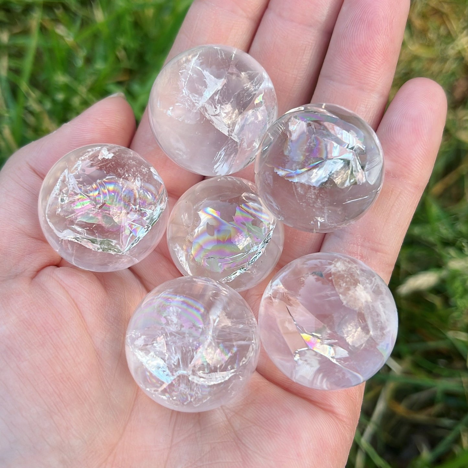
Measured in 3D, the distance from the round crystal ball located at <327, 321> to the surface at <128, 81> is 0.123 metres.
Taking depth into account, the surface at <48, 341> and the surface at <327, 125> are 0.088 metres apart.
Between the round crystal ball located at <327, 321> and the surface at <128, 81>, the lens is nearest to the round crystal ball located at <327, 321>.
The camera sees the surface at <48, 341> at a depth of 0.186 metres.
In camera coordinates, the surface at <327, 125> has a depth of 0.186 metres.
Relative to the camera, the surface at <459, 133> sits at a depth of 0.247 metres.
